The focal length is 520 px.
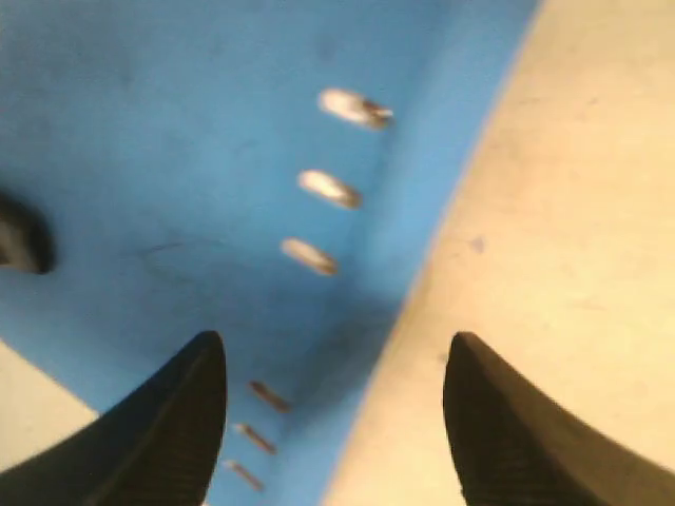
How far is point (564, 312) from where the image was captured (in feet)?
0.44

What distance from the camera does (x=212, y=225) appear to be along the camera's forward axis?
0.18 metres

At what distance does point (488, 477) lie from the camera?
3.18 inches

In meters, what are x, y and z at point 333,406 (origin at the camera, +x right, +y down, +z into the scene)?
(-0.001, 0.057, 0.171)

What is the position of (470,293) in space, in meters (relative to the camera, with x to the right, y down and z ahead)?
(0.039, 0.018, 0.150)

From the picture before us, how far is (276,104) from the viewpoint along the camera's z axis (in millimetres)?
161

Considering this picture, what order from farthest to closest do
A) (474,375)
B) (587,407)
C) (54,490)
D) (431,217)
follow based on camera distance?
(431,217) → (587,407) → (474,375) → (54,490)

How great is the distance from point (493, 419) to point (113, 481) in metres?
0.06

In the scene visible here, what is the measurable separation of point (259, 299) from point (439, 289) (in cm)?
6.0

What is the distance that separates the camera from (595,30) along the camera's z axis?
127 mm

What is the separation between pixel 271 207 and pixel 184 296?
0.05 m

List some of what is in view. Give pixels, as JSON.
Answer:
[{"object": "binder", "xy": [191, 157]}]

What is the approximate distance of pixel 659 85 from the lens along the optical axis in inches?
4.65

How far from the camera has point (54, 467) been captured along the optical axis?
2.69 inches

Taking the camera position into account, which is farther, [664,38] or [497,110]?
[497,110]

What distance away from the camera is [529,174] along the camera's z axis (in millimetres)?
138

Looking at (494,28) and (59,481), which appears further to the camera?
(494,28)

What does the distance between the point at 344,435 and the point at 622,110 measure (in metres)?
0.13
